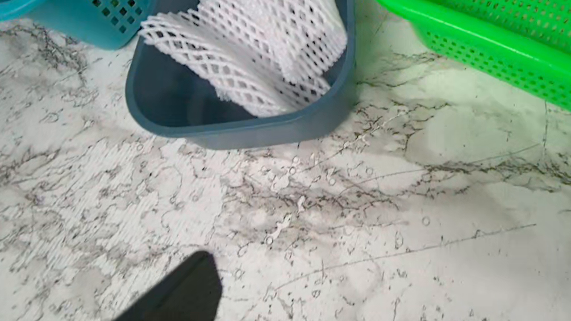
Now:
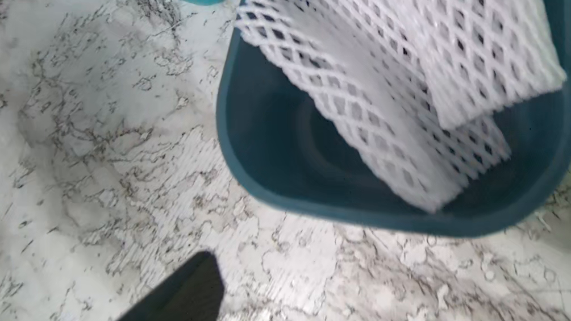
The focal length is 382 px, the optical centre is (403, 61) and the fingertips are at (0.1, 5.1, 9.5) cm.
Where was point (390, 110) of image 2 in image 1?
[250, 71]
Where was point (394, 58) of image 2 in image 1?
[257, 52]
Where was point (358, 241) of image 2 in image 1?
[239, 186]
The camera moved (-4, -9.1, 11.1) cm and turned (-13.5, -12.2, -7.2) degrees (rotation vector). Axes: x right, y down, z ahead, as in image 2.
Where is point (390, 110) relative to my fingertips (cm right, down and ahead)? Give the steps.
In image 1: (250, 71)
Lens distortion: small
With the camera's turn undone = (250, 71) rotated by (13.5, 12.2, 7.2) degrees = (341, -32)
Parallax in y = -32 - 110 = -142 px
Pixels from centre = -32 - 61 = -93 px
Depth = (focal length × move down - pixels from centre × move ahead) / parallax = (382 × (-9.1) - (-93) × 11.1) / (-142) = (-3476.2 - (-1032.3)) / (-142) = -2443.9 / (-142) = 17.2 cm
Right of the camera = (x - centre x) × depth / focal length = (390 - 403) × 17.2 / 382 = -0.6 cm
Down from the camera = (y - centre y) × depth / focal length = (110 - 61) × 17.2 / 382 = 2.2 cm
Offset = (right, down, depth) - fingertips = (-0.6, 2.2, 17.2) - (0.1, 5.1, 9.5) = (-0.7, -2.9, 7.7) cm
Is that point where the fingertips would close? no
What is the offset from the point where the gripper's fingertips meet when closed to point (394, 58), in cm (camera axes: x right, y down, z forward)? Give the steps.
In image 1: (257, 52)
Lens distortion: small
With the camera's turn undone = (257, 52) rotated by (13.5, 12.2, 7.2) degrees = (349, -50)
Parallax in y = -50 - 58 = -108 px
Pixels from centre = -50 - 61 = -111 px
Depth = (focal length × move down - pixels from centre × move ahead) / parallax = (382 × (-9.1) - (-111) × 11.1) / (-108) = (-3476.2 - (-1232.1)) / (-108) = -2244.1 / (-108) = 20.8 cm
Right of the camera = (x - centre x) × depth / focal length = (394 - 403) × 20.8 / 382 = -0.5 cm
Down from the camera = (y - centre y) × depth / focal length = (58 - 61) × 20.8 / 382 = -0.2 cm
Offset = (right, down, depth) - fingertips = (-0.5, -0.2, 20.8) - (0.1, 5.1, 9.5) = (-0.6, -5.3, 11.3) cm
Is that point where the fingertips would close? no
